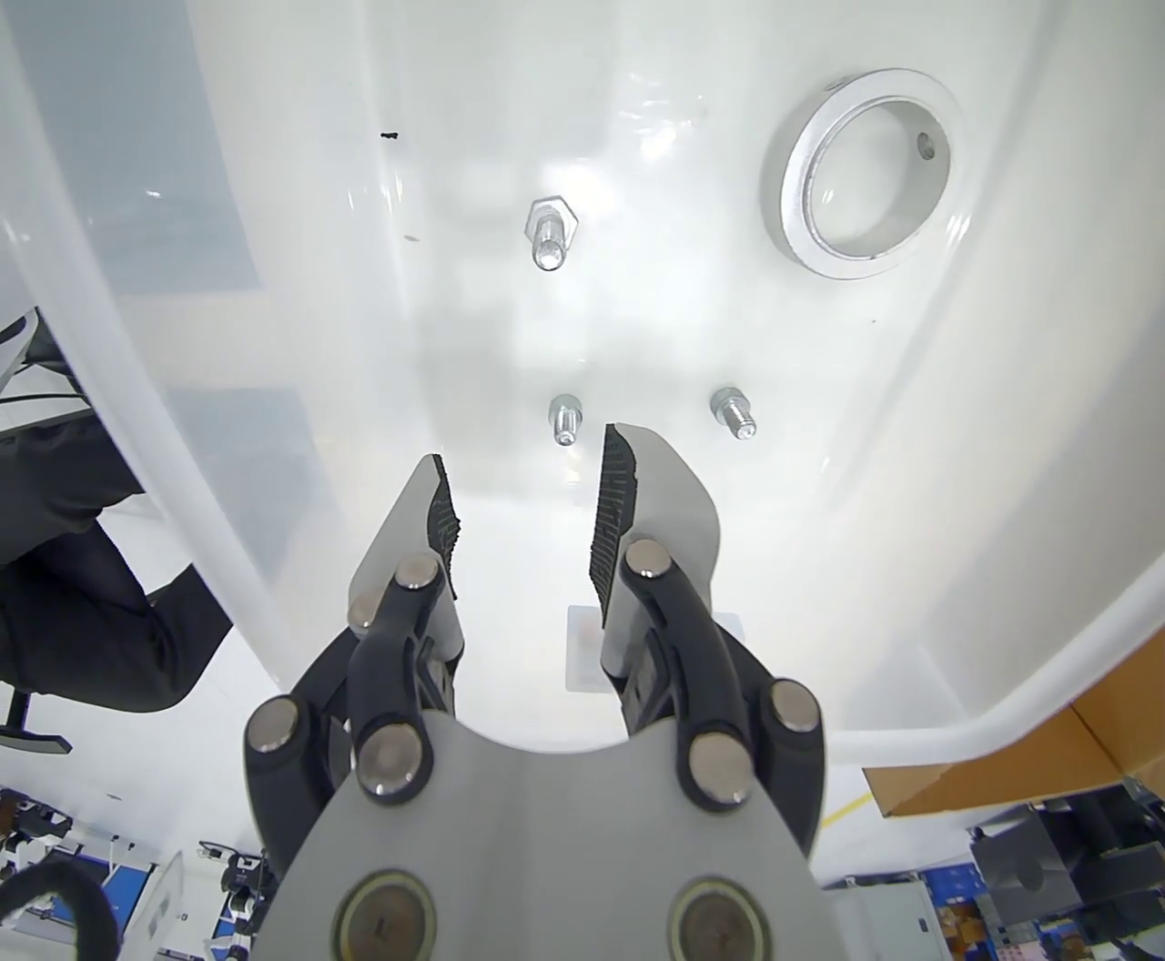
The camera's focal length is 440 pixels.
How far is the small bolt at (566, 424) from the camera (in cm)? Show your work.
True size ≈ 1.9 cm
Edge pixels: (561, 395), (570, 445)
Size in the image = √((570 − 561)² + (445 − 395)²) = 51 px
Depth = focal length × true size ÷ size in the image = 440 × 1.9 ÷ 51 = 16.4 cm
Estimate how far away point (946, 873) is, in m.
3.791
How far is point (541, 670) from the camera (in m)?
0.283
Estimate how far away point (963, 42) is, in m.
0.094
